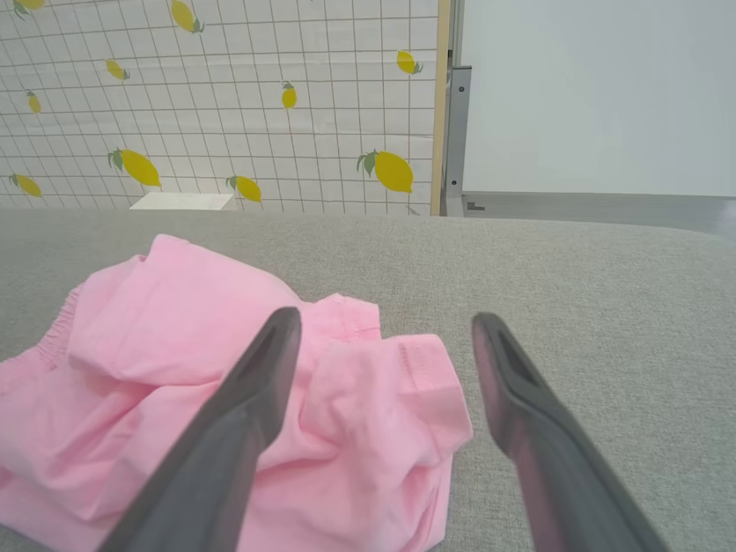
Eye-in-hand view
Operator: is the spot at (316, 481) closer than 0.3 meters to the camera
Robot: Yes
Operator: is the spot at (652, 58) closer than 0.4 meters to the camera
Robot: No
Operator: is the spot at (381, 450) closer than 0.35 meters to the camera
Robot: Yes
